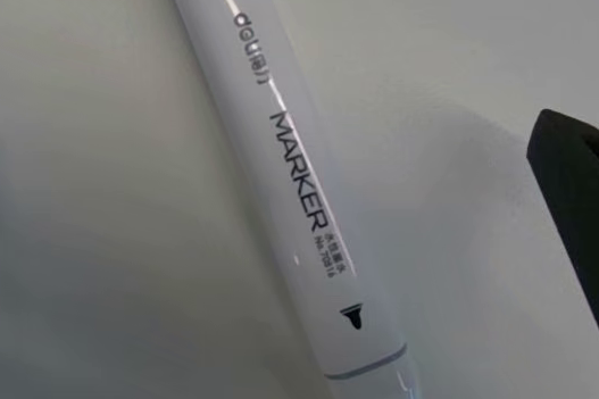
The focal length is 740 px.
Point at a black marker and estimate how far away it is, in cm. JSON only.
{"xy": [265, 124], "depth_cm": 12.4}
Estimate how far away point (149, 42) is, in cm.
13.8
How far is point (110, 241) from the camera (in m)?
0.138
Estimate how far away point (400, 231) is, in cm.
14.2
